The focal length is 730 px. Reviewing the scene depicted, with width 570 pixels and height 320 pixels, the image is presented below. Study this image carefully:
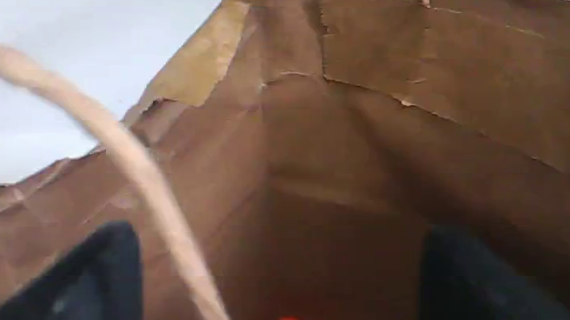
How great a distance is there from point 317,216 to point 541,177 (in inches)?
5.21

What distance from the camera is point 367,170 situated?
1.192 feet

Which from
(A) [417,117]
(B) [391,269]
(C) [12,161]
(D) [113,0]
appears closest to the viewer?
(A) [417,117]

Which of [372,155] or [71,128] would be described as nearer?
[372,155]

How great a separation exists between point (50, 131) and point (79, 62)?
0.347 feet

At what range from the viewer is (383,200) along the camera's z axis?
37.1 cm

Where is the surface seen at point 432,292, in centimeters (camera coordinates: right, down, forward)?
(2.2, 2.0, 11.3)

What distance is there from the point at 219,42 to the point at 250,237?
0.133 meters

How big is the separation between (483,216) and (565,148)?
6.1 cm

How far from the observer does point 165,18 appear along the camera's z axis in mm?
777

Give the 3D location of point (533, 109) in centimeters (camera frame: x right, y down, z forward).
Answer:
(9.5, -1.9, 28.0)

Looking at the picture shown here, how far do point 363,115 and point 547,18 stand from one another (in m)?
0.104

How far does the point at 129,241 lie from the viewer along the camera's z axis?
0.111 meters

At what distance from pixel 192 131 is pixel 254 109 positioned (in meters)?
0.042

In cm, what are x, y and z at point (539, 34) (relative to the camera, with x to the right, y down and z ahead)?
(9.2, -4.6, 26.5)

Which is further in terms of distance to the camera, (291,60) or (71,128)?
(71,128)

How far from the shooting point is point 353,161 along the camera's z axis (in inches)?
14.30

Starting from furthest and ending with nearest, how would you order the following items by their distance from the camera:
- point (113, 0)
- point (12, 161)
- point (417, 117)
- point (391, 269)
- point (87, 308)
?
1. point (113, 0)
2. point (12, 161)
3. point (391, 269)
4. point (417, 117)
5. point (87, 308)

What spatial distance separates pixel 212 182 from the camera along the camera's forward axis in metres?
0.342

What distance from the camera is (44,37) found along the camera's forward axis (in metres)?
0.762

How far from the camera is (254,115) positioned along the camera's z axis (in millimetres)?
348

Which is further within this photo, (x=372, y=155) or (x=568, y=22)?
(x=372, y=155)

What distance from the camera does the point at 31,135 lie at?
2.109 feet
